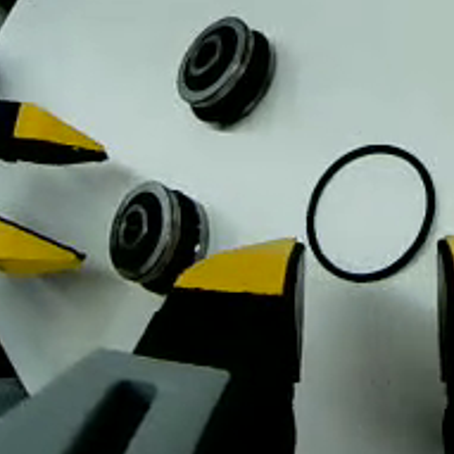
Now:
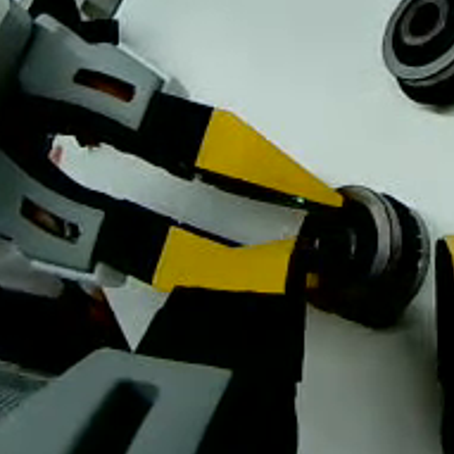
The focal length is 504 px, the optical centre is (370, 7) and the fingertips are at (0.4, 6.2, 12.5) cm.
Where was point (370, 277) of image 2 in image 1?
[151, 260]
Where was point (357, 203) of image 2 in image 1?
[152, 197]
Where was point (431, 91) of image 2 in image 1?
[210, 111]
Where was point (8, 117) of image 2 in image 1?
out of view
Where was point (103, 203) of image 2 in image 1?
out of view
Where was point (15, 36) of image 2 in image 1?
out of view
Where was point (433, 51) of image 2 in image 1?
[209, 78]
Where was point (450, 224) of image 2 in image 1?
[227, 216]
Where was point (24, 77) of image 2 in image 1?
out of view
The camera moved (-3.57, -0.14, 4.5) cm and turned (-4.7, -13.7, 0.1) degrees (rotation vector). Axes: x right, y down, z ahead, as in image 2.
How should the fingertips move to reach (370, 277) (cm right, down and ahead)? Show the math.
Same point in image 1: (151, 260)
Lens distortion: too large to triangulate
Estimated depth ≈ 12.3 cm
Right of the camera ≈ 0.0 cm
Down from the camera ≈ 7.3 cm
Offset = (right, down, depth) - fingertips = (0.0, 7.3, 12.3) - (0.4, 6.2, 12.5) = (-0.4, 1.1, -0.2) cm
Between the fingers? maybe
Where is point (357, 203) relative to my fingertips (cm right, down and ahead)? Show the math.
Same point in image 1: (152, 197)
Lens distortion: too large to triangulate
Estimated depth ≈ 14.0 cm
Right of the camera ≈ -0.4 cm
Down from the camera ≈ 5.7 cm
Offset = (right, down, depth) - fingertips = (-0.4, 5.7, 14.0) - (0.4, 6.2, 12.5) = (-0.8, -0.5, 1.5) cm
Between the fingers? maybe
